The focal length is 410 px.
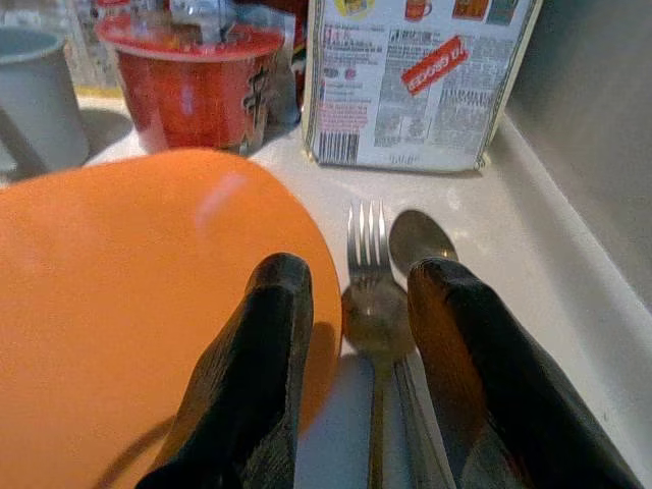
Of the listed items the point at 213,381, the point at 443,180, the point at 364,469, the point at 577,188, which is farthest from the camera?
the point at 443,180

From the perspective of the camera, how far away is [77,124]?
0.925 ft

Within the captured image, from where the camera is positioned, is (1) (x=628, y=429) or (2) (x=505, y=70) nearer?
(1) (x=628, y=429)

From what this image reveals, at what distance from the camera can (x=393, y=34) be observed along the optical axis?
0.257 m

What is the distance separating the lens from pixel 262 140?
329 mm

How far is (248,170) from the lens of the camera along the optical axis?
270 millimetres

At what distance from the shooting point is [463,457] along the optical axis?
0.233ft

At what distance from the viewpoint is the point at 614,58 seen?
0.216m

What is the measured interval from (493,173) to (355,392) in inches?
8.94

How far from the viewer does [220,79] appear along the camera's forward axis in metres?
0.266

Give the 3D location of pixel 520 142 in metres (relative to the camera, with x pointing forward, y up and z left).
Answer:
(0.308, 0.073, -0.144)

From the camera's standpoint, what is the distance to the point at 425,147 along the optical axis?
30.2cm

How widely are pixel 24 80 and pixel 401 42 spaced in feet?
0.740

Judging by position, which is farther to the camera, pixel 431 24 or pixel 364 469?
pixel 431 24

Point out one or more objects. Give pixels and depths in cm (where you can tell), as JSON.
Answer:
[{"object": "orange plate", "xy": [133, 295]}, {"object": "fork", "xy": [372, 307], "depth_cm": 20.2}]

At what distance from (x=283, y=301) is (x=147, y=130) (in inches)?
10.59

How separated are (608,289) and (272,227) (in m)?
0.171

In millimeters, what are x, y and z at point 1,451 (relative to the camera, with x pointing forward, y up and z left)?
(131, -67, 104)
